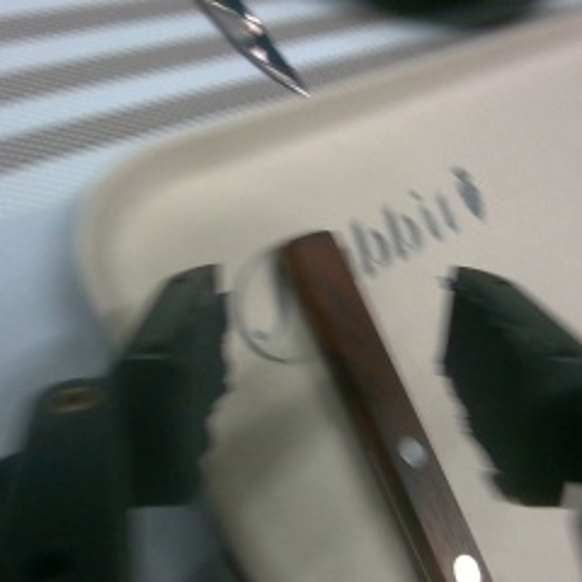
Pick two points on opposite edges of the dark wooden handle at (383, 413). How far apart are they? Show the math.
True span ≈ 1.5 cm
Edges: (354, 427), (409, 402)
Span in the image = sqrt((409 - 354)^2 + (427 - 402)^2) = 60 px
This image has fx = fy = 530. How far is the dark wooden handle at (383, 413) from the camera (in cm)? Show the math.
Distance = focal length * true span / span in the image = 530 * 1.5 / 60 = 13.2 cm
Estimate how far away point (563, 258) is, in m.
0.176
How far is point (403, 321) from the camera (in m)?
0.148
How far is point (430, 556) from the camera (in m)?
0.117
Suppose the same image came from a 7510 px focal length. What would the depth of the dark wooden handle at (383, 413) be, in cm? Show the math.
Distance = focal length * true span / span in the image = 7510 * 1.5 / 60 = 187.8 cm
